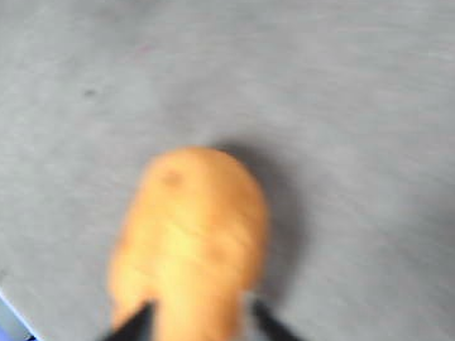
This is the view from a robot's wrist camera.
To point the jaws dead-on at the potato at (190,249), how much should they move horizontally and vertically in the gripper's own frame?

0.2 in left / 0.9 in down

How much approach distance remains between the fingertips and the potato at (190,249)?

approximately 3.2 in

